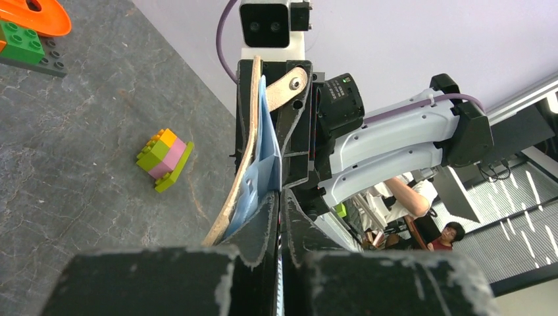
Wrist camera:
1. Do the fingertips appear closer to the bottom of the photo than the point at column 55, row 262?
nope
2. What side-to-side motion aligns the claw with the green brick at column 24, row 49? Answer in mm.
265 to the left
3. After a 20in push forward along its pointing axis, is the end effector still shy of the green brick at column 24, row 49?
nope
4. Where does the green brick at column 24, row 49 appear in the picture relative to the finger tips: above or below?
above
